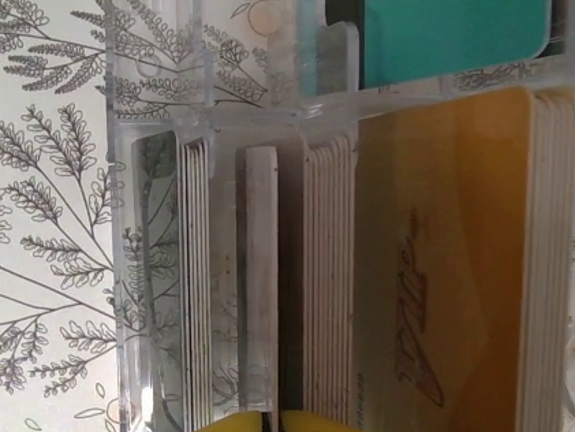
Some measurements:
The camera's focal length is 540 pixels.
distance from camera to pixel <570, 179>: 2.8 inches.
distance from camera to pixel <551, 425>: 2.9 inches.
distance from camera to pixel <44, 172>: 6.2 inches.
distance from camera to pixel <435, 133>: 3.4 inches.
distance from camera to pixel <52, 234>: 6.2 inches.
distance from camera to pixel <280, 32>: 6.4 inches.
